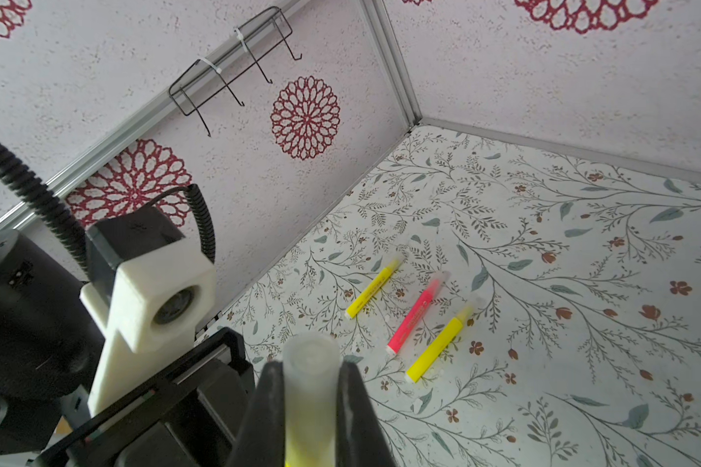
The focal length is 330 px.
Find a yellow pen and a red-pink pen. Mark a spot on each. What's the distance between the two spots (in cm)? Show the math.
Yellow pen: pixel (395, 259), depth ≈ 54.8 cm
Red-pink pen: pixel (441, 276), depth ≈ 48.8 cm
Gap in the image plane ≈ 5.4 cm
Depth gap = 54.8 - 48.8 = 6.0 cm
Distance = sqrt(gap in the image plane^2 + depth gap^2) = sqrt(5.4^2 + 6.0^2) = 8.1 cm
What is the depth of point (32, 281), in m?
0.177
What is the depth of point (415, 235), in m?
0.570
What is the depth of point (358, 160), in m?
0.832
